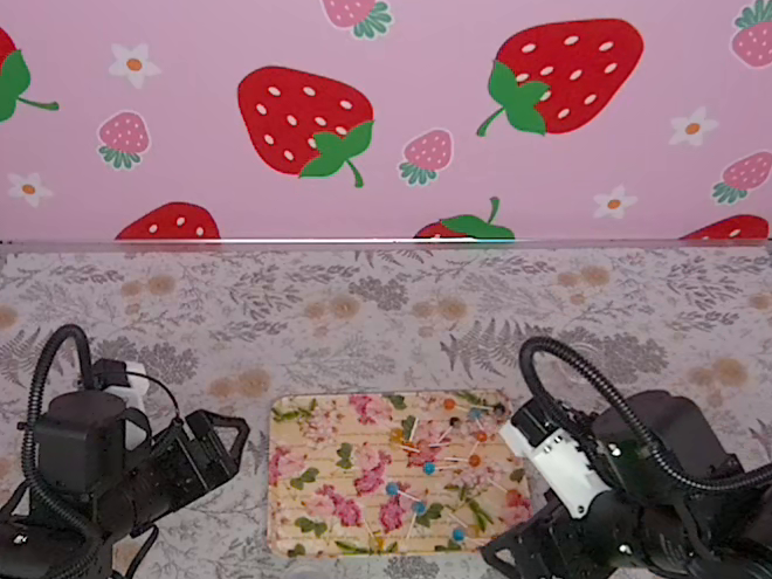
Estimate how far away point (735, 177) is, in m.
1.192
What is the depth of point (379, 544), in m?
0.941
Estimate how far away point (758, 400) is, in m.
1.074
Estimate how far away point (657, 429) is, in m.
0.542
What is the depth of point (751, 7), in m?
1.003
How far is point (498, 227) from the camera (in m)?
1.247
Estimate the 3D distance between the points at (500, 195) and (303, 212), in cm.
28.3
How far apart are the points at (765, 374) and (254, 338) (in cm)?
66.6
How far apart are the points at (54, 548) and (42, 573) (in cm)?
2.5
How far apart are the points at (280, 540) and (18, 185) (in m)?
0.631
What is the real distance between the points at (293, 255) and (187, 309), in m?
0.174
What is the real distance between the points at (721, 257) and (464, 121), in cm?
43.8
